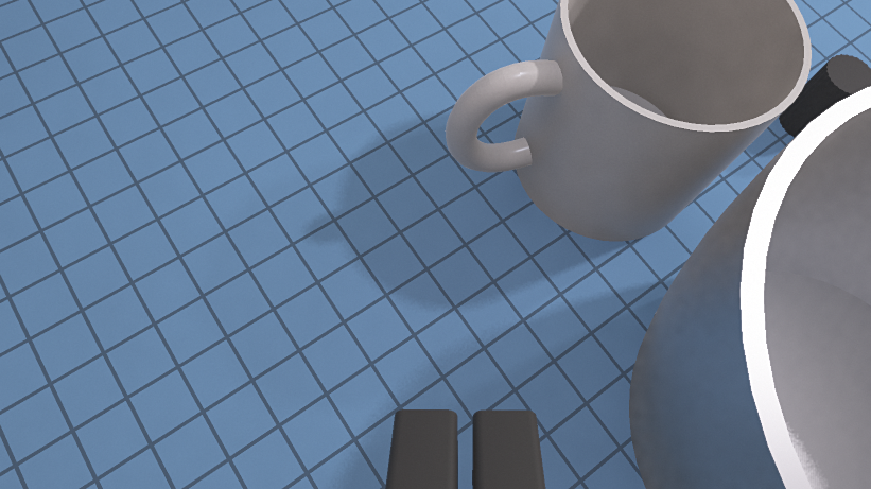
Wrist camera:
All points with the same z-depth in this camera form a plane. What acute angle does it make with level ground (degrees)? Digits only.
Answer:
23
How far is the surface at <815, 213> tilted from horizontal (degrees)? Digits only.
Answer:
80
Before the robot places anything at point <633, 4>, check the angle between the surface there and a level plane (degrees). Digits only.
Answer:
90
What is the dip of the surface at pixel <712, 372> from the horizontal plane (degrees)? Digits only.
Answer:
87
